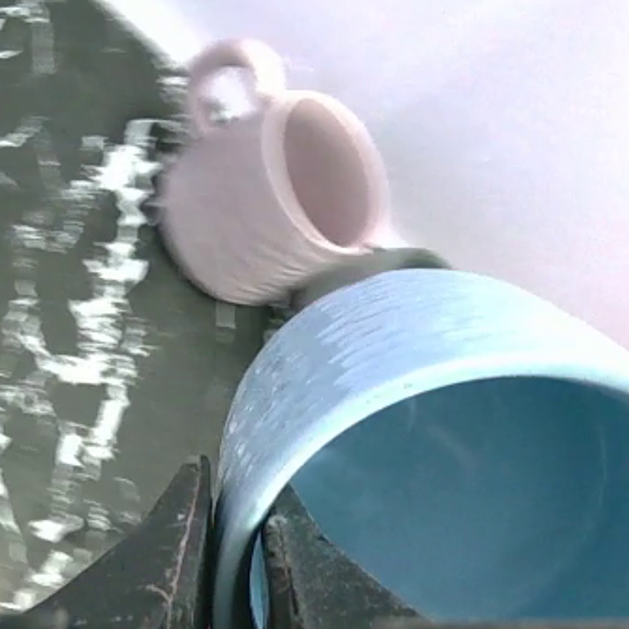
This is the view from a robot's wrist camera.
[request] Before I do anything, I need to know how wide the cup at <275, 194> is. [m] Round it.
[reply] ~0.12 m
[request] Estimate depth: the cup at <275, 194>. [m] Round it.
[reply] ~0.36 m
